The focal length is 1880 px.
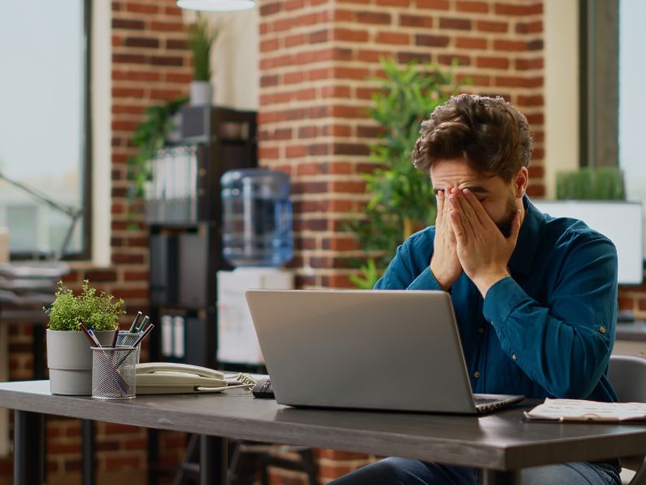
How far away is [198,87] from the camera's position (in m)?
8.52

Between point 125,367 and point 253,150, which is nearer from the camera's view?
point 125,367

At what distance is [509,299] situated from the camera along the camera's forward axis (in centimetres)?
345

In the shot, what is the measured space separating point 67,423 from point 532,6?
291 centimetres

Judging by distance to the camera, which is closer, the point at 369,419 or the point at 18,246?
the point at 369,419

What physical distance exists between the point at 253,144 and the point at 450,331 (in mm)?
5465

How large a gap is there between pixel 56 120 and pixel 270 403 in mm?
6120

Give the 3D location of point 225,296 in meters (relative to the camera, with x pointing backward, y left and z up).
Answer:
(-7.89, 0.41, -0.23)

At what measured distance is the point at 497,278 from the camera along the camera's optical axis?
3.52m

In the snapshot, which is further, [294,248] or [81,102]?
[81,102]

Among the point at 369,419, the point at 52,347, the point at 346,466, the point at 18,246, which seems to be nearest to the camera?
the point at 369,419

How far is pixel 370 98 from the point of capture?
7606 mm

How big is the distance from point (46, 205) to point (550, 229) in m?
5.69

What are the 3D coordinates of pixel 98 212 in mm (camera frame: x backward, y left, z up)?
(-9289, 1113, 146)

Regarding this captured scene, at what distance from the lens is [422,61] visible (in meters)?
7.83

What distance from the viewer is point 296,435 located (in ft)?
9.42

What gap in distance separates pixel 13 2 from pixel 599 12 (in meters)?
2.84

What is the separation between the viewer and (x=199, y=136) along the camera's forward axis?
8225 mm

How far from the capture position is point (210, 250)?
8130 mm

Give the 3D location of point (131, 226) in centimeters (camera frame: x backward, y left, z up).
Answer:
(-914, 93, 8)

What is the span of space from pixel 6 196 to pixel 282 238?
178cm

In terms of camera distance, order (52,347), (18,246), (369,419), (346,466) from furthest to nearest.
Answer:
(18,246), (346,466), (52,347), (369,419)

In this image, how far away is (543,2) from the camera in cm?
826
